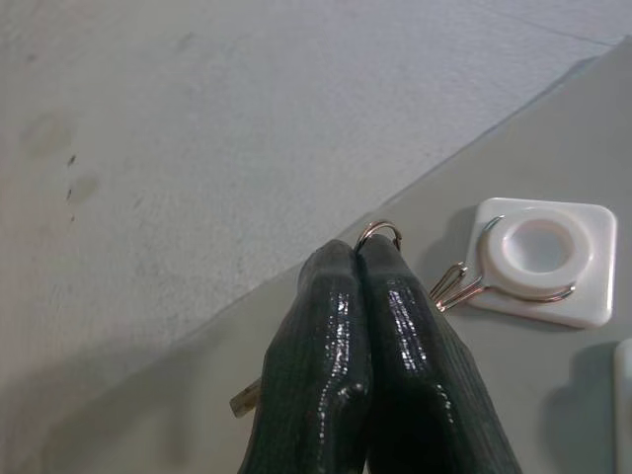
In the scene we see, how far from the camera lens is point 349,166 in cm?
17.7

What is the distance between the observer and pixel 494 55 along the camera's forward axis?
0.177m

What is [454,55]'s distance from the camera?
186 millimetres

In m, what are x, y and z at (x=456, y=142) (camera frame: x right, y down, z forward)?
(0.057, -0.037, 0.162)

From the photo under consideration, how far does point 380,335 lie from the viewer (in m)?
0.063

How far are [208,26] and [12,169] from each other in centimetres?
18.0

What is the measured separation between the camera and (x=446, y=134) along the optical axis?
16.6cm

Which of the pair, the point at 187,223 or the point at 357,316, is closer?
the point at 357,316

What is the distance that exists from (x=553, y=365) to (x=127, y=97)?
0.966 feet

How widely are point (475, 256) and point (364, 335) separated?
0.271 feet

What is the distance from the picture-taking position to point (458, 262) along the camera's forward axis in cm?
13.4

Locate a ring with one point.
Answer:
(380,232)

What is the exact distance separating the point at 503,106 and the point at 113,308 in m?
0.196

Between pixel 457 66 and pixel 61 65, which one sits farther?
pixel 61 65

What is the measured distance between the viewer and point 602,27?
0.163 metres

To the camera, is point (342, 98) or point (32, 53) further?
point (32, 53)

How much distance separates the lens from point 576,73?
0.513ft

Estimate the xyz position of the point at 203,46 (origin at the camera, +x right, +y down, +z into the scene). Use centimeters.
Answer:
(-7.8, -13.0, 27.5)
